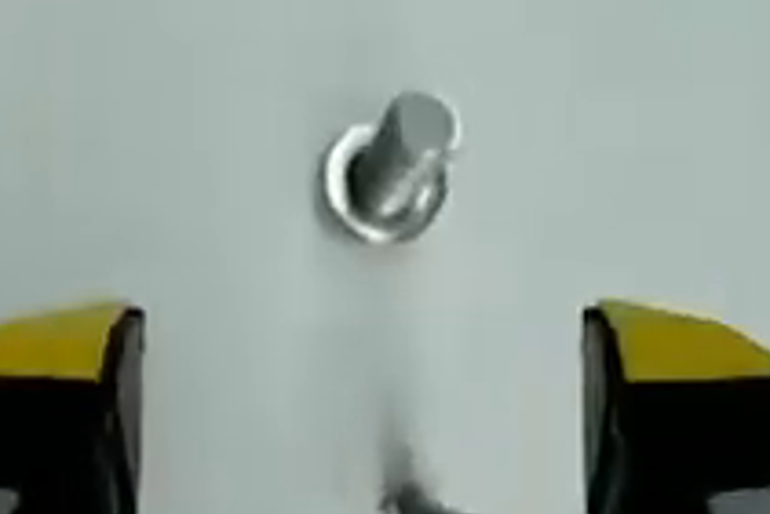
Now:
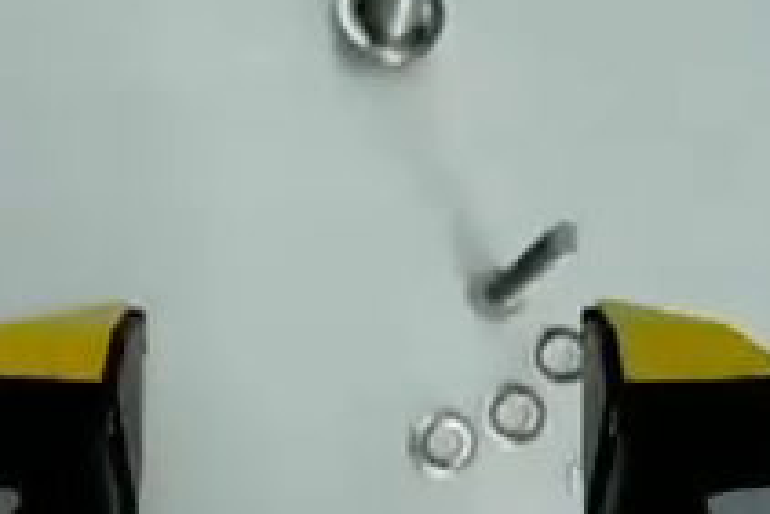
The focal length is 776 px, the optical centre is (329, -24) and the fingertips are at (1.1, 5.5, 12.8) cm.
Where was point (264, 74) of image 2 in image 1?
[239, 209]
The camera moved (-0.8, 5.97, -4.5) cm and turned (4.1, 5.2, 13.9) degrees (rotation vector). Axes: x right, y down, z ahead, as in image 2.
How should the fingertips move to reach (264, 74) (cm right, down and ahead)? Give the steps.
Match in image 1: (239, 209)
Lens distortion: small
Without the rotation = (239, 209) rotated by (-4.1, -5.2, -13.9) degrees = (232, 298)
Disparity in y = 298 - 74 = 224 px
Pixels from centre = 298 - (-24) = 322 px
Depth = (focal length · move down - pixels from centre · move ahead) / disparity = (776 · 5.97 - 322 · (-4.5)) / 224 = (4632.72 - (-1449)) / 224 = 6081.72 / 224 = 27.2 cm
Right of the camera = (x - centre x) · depth / focal length = (264 - 329) · 27.2 / 776 = -2.3 cm
Down from the camera = (y - centre y) · depth / focal length = (74 - (-24)) · 27.2 / 776 = 3.4 cm
Offset = (right, down, depth) - fingertips = (-2.3, 3.4, 27.2) - (1.1, 5.5, 12.8) = (-3.4, -2.1, 14.4) cm
Would the fingertips close on that exact spot? no
